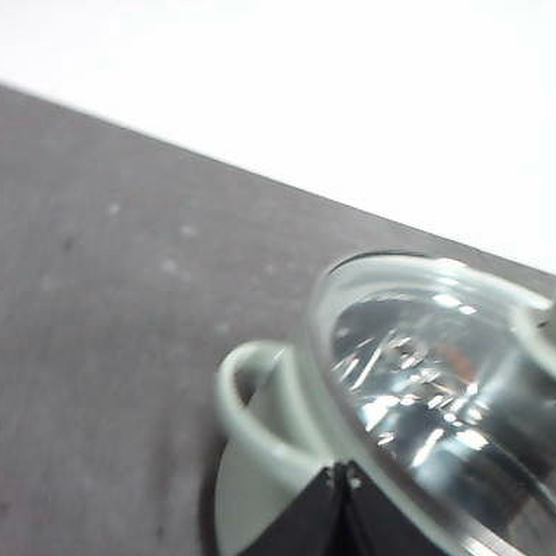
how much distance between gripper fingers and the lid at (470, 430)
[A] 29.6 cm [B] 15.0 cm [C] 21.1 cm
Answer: [A]
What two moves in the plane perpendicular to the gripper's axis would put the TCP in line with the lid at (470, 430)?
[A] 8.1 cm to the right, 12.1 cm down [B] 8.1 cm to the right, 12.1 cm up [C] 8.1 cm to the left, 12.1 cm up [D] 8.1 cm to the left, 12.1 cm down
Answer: [A]
